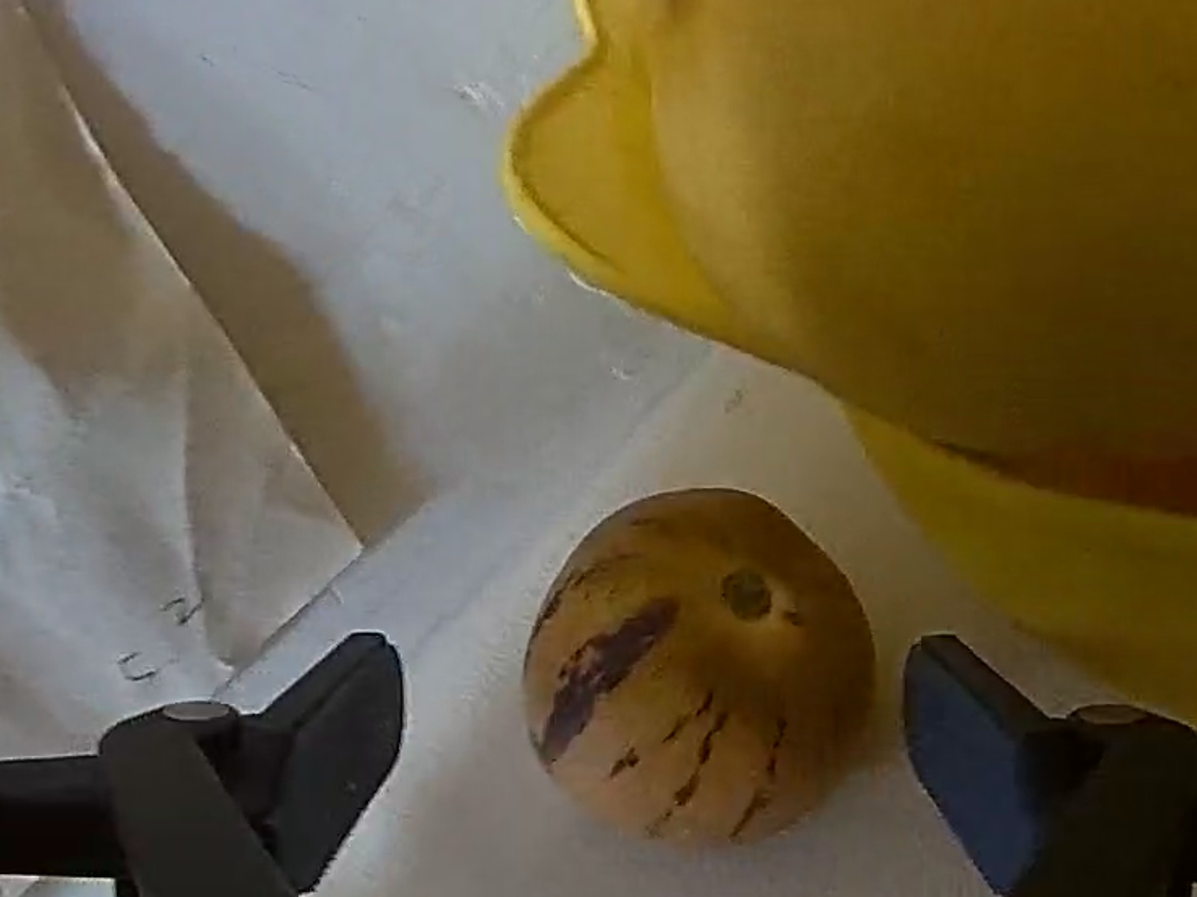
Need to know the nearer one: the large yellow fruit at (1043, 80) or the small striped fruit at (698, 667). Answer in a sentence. It looks like the large yellow fruit is nearer.
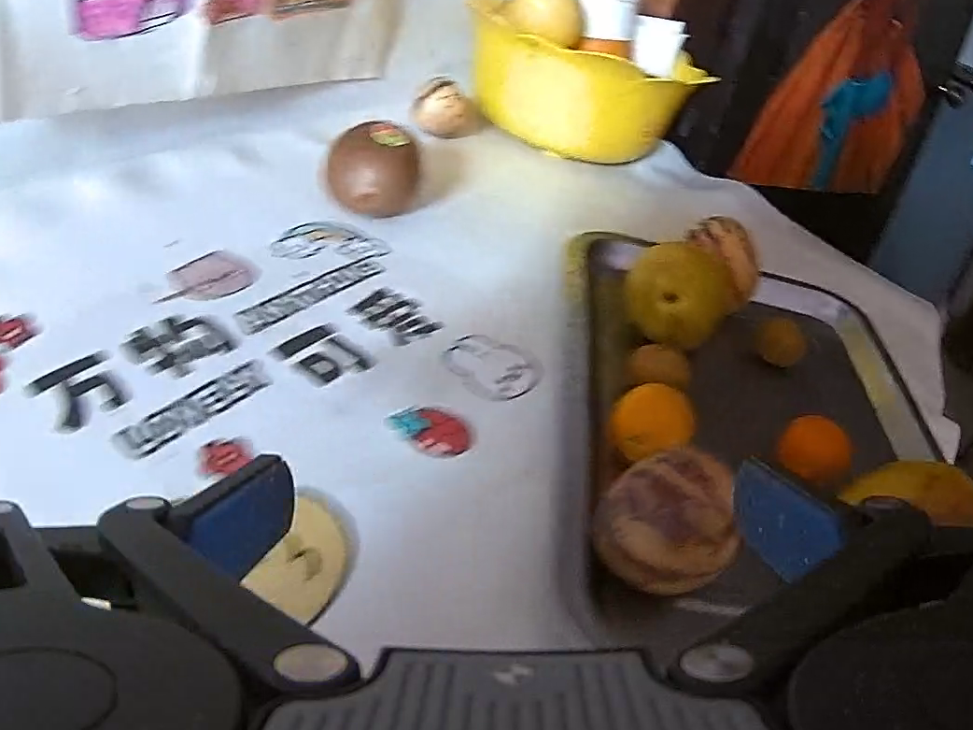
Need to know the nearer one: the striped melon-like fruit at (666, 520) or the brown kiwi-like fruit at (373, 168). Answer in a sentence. It looks like the striped melon-like fruit is nearer.
